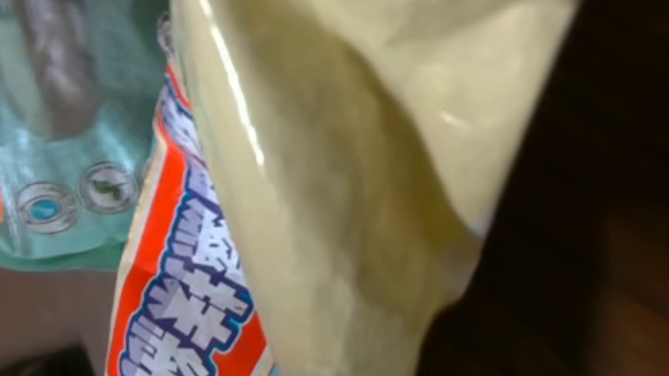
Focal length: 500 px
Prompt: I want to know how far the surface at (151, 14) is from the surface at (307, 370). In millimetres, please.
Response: 107mm

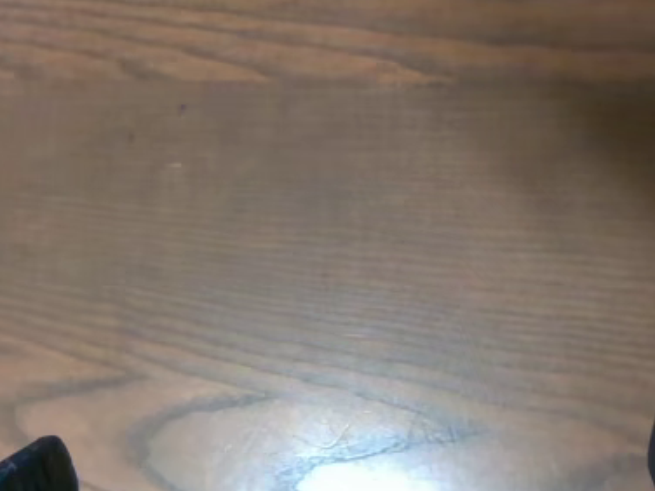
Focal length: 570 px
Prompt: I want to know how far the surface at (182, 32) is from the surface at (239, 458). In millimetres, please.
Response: 257mm

